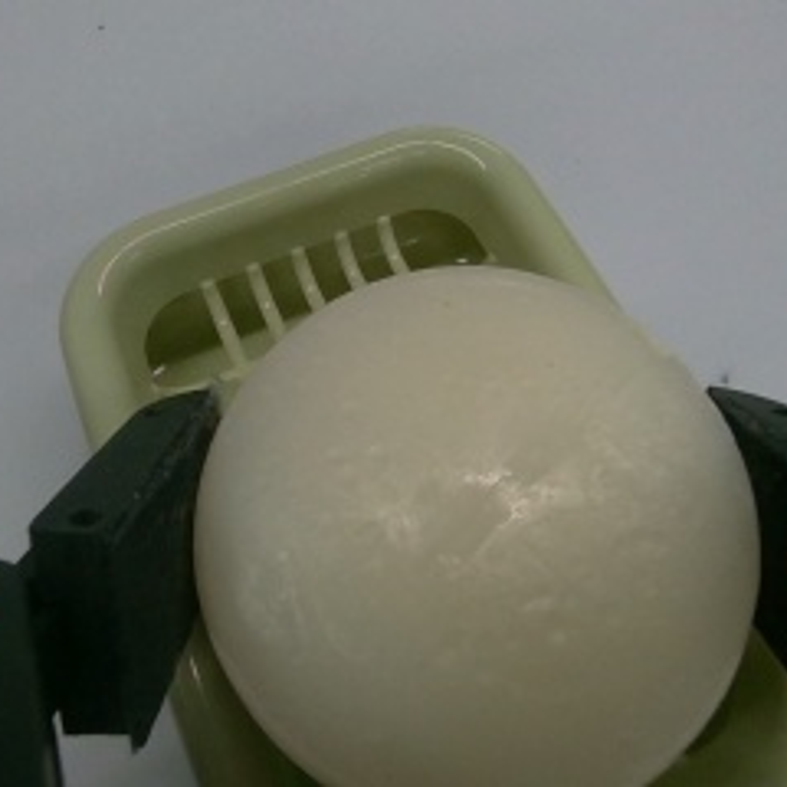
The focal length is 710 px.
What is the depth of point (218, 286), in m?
0.130
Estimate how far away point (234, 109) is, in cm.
17.2
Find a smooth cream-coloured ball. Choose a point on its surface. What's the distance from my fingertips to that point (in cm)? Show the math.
Where the fingertips would meet: at (444, 441), depth ≈ 11.4 cm
Smooth cream-coloured ball: at (477, 565), depth ≈ 6.7 cm
Forward = object depth - fingertip depth = 6.7 - 11.4 = -4.7 cm
Right of the fingertips ≈ -0.1 cm
Down from the fingertips ≈ 0.9 cm
Straight-line distance = sqrt(forward^2 + right^2 + down^2) = sqrt((-4.7)^2 + (-0.1)^2 + 0.9^2) = 4.8 cm
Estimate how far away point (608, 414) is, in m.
0.074
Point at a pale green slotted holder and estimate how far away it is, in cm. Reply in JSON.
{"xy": [221, 270], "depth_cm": 12.8}
